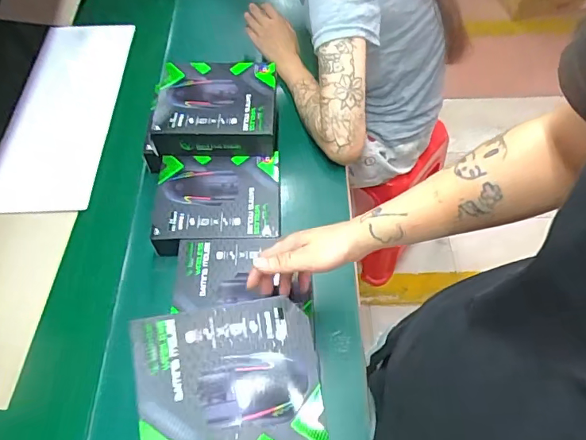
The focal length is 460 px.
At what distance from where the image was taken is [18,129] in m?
1.05

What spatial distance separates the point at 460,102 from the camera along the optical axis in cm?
173.3

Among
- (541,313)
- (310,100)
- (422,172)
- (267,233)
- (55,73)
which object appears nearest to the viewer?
(541,313)

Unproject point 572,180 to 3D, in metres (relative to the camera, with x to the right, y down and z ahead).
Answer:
(0.248, -0.035, 0.405)

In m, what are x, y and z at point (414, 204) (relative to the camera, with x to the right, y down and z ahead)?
(0.125, -0.016, 0.468)

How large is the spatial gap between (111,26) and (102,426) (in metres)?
0.77

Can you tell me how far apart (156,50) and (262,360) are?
845 millimetres

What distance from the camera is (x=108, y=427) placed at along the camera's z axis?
579 millimetres

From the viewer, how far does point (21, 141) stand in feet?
3.42

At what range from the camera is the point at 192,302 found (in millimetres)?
583

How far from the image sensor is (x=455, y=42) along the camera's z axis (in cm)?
90.4

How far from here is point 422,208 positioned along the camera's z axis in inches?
18.23

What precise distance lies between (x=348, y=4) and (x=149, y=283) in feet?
1.68

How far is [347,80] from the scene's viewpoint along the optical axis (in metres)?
0.71

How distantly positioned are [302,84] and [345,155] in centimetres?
17.3

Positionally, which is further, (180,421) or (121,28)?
(121,28)

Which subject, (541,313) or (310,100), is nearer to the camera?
(541,313)

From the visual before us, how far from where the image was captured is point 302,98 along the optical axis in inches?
31.09

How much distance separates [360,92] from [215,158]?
24.9cm

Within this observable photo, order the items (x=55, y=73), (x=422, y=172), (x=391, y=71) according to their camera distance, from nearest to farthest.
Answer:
(x=391, y=71), (x=55, y=73), (x=422, y=172)

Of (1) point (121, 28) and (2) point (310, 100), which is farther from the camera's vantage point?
(1) point (121, 28)

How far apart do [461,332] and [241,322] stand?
0.22m

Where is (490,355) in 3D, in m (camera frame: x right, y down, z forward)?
(0.133, 0.091, 0.307)
